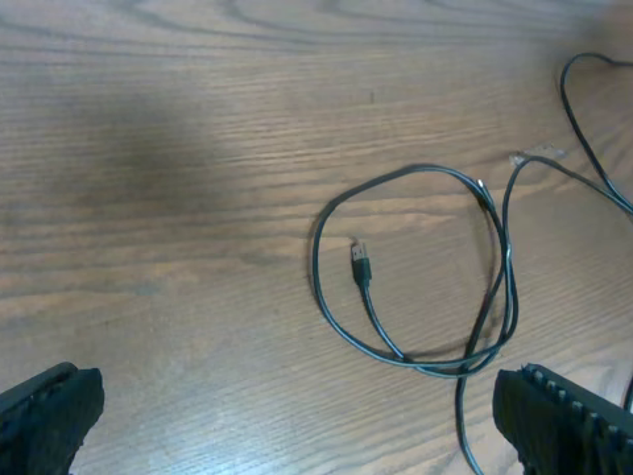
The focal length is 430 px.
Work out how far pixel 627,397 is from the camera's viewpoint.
0.412 meters.
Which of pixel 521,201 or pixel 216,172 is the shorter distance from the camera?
Pixel 216,172, I think.
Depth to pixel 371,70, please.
Approximately 0.429 meters.
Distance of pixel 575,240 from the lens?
Roughly 0.454 meters.
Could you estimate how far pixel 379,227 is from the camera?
The camera is 0.376 meters from pixel 379,227.
